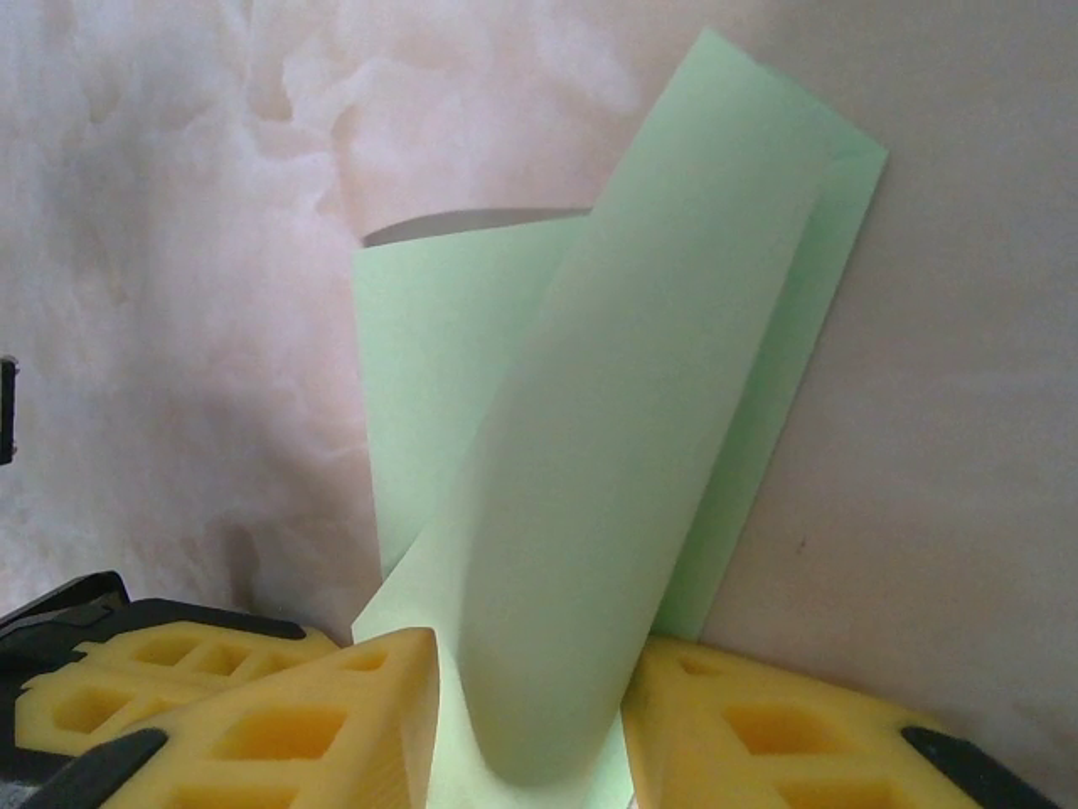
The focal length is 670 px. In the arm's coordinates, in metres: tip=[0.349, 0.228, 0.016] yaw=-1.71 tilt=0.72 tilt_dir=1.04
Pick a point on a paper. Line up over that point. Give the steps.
Paper: pixel (560, 501)
Where the gripper would land: (543, 662)
Offset right in the image ≈ 0.004 m
Offset up in the image ≈ 0.026 m
Image right, in the arm's axes = (cos(yaw), sin(yaw)) = (cos(-1.71), sin(-1.71)) = (-0.139, -0.990)
Image up, in the arm's axes = (-sin(yaw), cos(yaw)) = (0.990, -0.139)
Move = offset right · image right + offset up · image up = 0.004 · (-0.139, -0.990) + 0.026 · (0.990, -0.139) = (0.025, -0.008) m
Target = tip + move = (0.349, 0.228) + (0.025, -0.008) = (0.374, 0.220) m
Distance to move = √(0.025² + (-0.008)²) = 0.026 m
Already lined up (within 0.02 m)? 0.026 ≥ 0.02, so no
